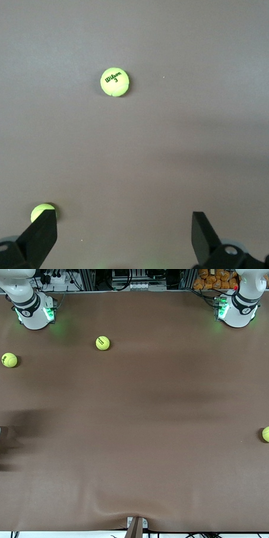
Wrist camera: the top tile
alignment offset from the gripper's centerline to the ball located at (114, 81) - Left 4.7 centimeters / up 15.9 centimeters.
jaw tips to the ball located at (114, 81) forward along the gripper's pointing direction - 39.2 centimeters.
